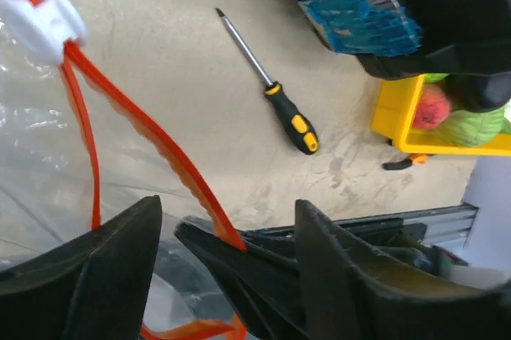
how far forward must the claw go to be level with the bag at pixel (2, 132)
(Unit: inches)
about 4.4in
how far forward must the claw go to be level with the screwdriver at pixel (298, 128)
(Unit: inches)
about 8.0in
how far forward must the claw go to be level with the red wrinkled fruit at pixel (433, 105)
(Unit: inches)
about 10.8in
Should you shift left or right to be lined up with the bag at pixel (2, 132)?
left
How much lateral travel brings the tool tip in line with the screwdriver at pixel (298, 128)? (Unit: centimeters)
right 6.7cm
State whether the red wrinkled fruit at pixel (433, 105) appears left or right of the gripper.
right
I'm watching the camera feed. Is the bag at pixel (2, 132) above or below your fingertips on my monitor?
above
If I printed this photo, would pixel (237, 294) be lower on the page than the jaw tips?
yes
